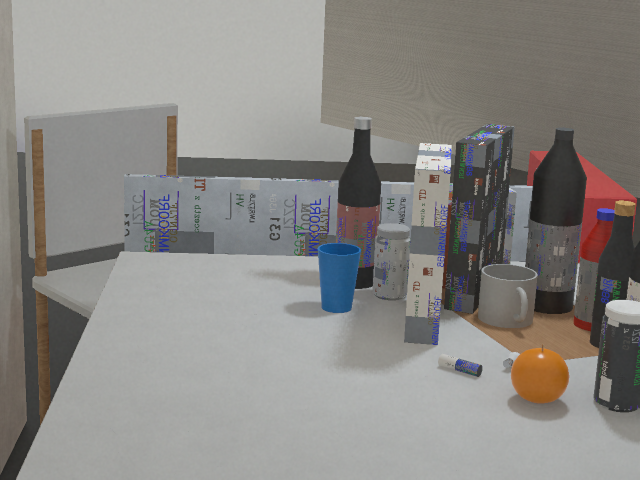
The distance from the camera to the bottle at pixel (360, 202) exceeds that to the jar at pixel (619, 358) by 45 cm.
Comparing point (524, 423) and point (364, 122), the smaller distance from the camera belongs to point (524, 423).
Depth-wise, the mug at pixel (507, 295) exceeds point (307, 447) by 43 cm.
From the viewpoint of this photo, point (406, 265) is 193 cm away.
